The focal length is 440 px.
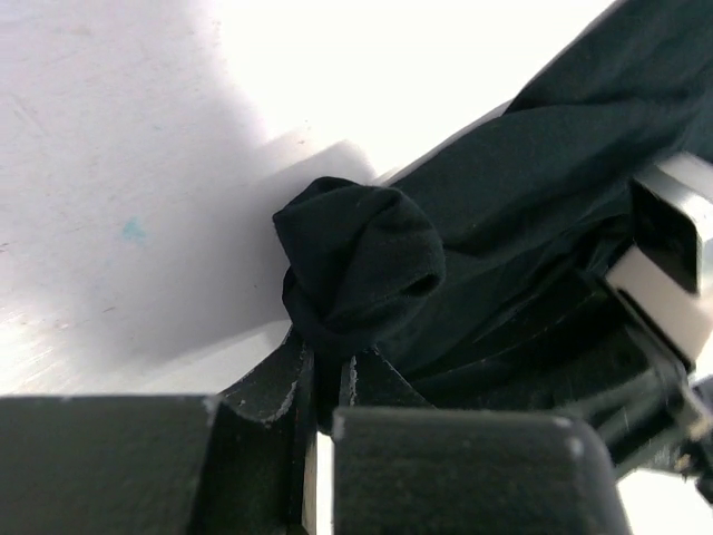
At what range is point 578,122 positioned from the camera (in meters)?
0.164

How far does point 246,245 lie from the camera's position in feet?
0.400

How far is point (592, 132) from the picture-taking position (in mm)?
169

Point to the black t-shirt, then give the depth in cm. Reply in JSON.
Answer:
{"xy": [362, 262], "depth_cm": 12.0}

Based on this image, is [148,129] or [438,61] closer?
[148,129]

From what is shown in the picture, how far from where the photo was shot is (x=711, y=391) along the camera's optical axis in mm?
202

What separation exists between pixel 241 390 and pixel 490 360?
0.140 m

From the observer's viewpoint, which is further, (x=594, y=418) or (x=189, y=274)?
(x=594, y=418)

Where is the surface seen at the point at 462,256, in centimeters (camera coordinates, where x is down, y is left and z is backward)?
(-0.5, -4.1, -16.7)

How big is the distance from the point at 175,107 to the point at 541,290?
174 millimetres

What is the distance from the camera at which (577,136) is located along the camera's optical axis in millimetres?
166

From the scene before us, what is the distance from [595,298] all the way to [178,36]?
18.2cm

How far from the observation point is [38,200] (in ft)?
0.277

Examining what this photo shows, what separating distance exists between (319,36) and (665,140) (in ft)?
0.566

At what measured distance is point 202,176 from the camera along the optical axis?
10.2 cm

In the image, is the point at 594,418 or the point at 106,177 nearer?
the point at 106,177

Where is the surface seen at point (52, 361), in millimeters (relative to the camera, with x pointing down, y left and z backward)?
(22, 74, -106)

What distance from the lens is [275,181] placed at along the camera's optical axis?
0.379ft
